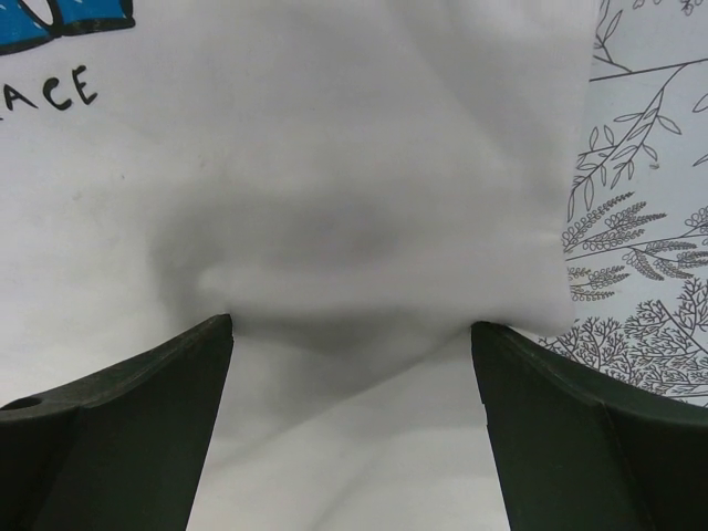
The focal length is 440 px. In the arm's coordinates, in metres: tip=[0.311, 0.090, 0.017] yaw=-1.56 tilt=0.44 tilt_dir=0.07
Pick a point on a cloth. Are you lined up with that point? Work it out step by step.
Cloth: at (333, 172)
Spot straight below the gripper: (350, 323)
Offset right in the image ≈ -0.004 m
Offset up in the image ≈ 0.053 m
Image right, in the arm's axes = (cos(yaw), sin(yaw)) = (cos(-1.56), sin(-1.56)) = (0.011, -1.000)
Image up, in the arm's axes = (-sin(yaw), cos(yaw)) = (1.000, 0.011)
Move = offset right · image right + offset up · image up = -0.004 · (0.011, -1.000) + 0.053 · (1.000, 0.011) = (0.053, 0.005) m
Target = tip + move = (0.311, 0.090) + (0.053, 0.005) = (0.364, 0.095) m
Length of the move = √(0.053² + 0.005²) = 0.053 m
Lined up (within 0.02 m)? 0.053 ≥ 0.02, so no
